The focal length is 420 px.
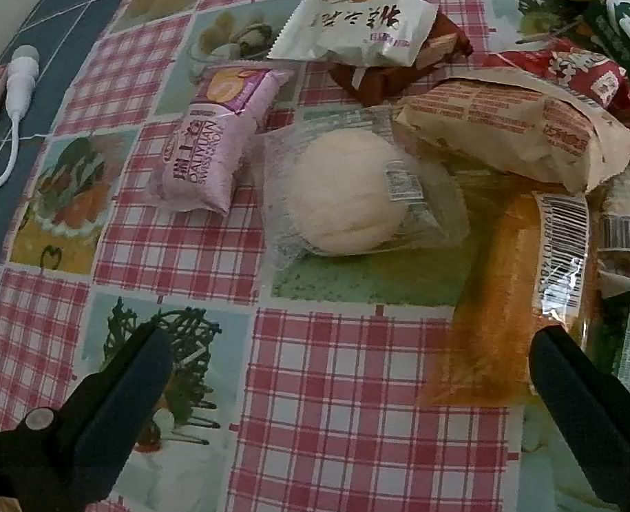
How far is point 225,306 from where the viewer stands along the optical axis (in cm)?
21.7

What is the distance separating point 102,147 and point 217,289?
0.551 feet

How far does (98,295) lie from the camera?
0.800 ft

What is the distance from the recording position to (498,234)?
0.147 meters

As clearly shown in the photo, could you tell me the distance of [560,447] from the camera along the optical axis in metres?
0.146

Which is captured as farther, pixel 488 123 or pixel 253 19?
pixel 253 19

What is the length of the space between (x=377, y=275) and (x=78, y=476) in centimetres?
15.9

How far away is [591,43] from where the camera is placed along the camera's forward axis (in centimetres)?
20.6

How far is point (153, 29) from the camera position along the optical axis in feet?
1.106

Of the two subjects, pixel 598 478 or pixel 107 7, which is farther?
pixel 107 7

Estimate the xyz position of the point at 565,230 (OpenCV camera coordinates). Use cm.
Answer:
(9.2, -0.7, 13.7)

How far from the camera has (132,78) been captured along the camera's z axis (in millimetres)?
315

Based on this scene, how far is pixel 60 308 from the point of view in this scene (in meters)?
0.251

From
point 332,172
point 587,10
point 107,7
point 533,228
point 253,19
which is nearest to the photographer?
point 533,228

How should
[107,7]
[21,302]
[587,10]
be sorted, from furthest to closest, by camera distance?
[107,7] → [21,302] → [587,10]

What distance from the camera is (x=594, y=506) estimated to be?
129mm

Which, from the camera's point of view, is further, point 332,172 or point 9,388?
point 9,388

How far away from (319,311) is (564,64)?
0.170 m

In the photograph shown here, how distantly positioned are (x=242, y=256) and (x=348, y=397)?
0.092m

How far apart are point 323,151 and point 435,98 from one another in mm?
55

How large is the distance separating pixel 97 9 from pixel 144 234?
0.361 metres

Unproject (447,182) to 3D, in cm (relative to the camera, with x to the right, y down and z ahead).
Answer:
(5.5, -3.0, 16.9)

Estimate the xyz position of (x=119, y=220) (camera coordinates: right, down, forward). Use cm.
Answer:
(-13.0, -2.0, 26.0)
